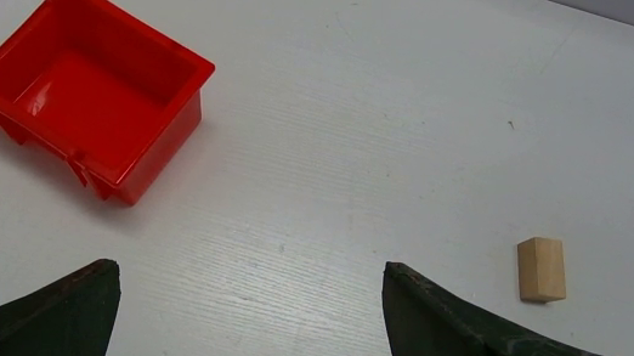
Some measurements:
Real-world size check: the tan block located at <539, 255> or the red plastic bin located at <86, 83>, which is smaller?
The tan block.
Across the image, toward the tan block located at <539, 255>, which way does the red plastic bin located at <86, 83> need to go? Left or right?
Right.
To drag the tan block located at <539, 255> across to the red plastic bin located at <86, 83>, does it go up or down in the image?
Up.
